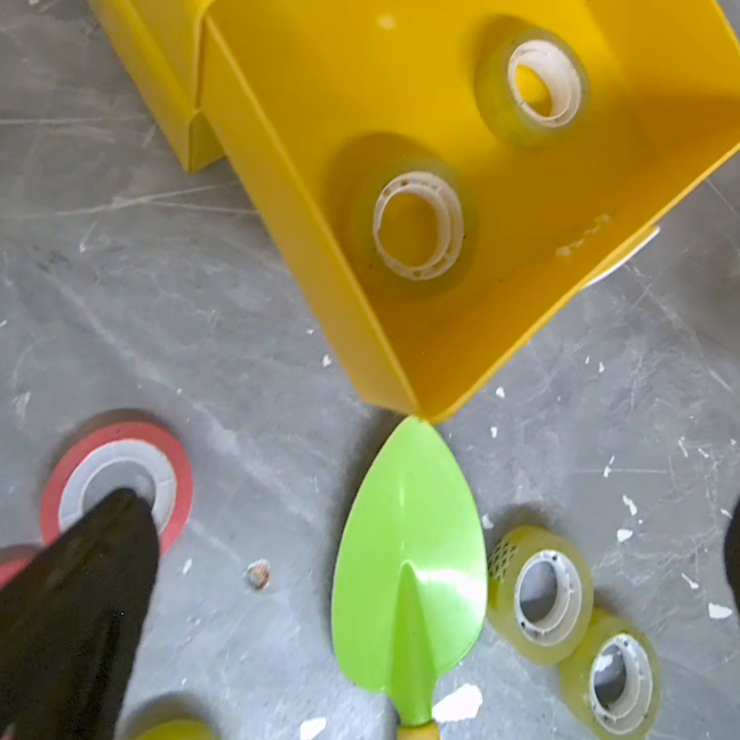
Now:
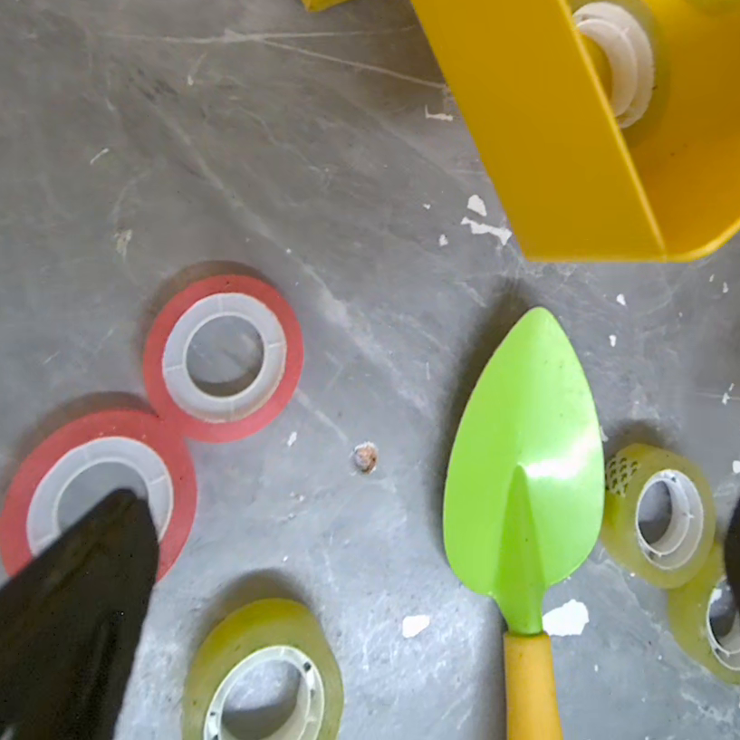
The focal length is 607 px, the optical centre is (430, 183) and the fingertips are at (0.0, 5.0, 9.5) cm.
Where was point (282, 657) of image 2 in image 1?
out of view
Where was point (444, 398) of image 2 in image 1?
[332, 509]
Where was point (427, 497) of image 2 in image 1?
[318, 605]
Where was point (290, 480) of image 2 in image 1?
[186, 606]
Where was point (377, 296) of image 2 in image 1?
[265, 421]
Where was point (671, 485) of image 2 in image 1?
[553, 563]
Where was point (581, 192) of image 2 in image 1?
[371, 359]
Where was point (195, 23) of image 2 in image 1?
[85, 194]
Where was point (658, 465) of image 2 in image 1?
[534, 547]
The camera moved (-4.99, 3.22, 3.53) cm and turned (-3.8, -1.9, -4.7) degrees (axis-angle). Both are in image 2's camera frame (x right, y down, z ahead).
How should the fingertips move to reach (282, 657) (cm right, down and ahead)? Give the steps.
Same point in image 1: out of view, so can't triangulate
Depth ~ 19.1 cm
Right of the camera ~ -4.7 cm
Down from the camera ~ 14.0 cm
From the fingertips = (right, down, depth) - fingertips = (-4.7, 14.0, 19.1) - (0.0, 5.0, 9.5) = (-4.7, 9.0, 9.6) cm
Would closing now pinch that exact spot? no
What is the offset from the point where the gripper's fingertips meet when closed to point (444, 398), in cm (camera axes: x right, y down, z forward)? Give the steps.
Same point in image 1: (332, 509)
Lens distortion: small
With the camera's turn undone = (332, 509) rotated by (3.8, 1.9, 4.7) degrees = (332, 449)
Parallax in x = 332 - 444 = -112 px
Pixels from centre = 332 - 430 = -98 px
Depth = (focal length * move right - pixels from centre * move ahead) / parallax = (607 * (-4.99) - (-98) * 3.53) / (-112) = (-3028.93 - (-345.94)) / (-112) = -2682.99 / (-112) = 24.0 cm
Right of the camera ~ 0.5 cm
Down from the camera ~ 8.0 cm
From the fingertips = (right, down, depth) - fingertips = (0.5, 8.0, 24.0) - (0.0, 5.0, 9.5) = (0.5, 3.0, 14.5) cm
Would closing now pinch that exact spot? no
